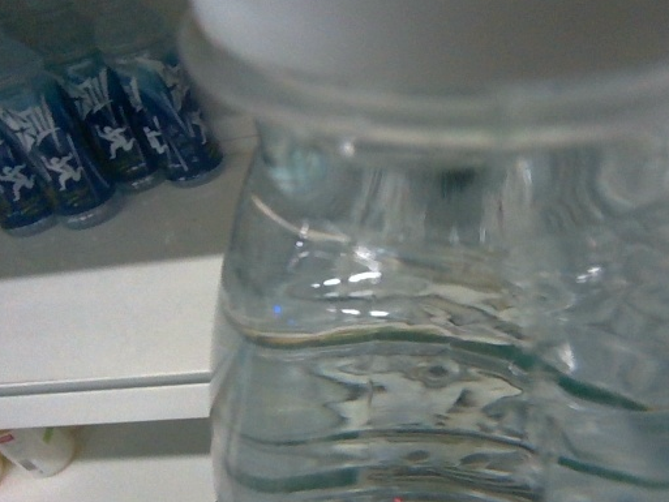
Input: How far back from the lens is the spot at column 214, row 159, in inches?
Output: 23.2
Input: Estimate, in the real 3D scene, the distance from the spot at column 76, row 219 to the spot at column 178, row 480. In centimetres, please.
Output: 33.9
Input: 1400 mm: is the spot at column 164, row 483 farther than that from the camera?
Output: no
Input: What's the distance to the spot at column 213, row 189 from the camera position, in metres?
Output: 0.597
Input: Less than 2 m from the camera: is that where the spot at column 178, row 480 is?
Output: yes
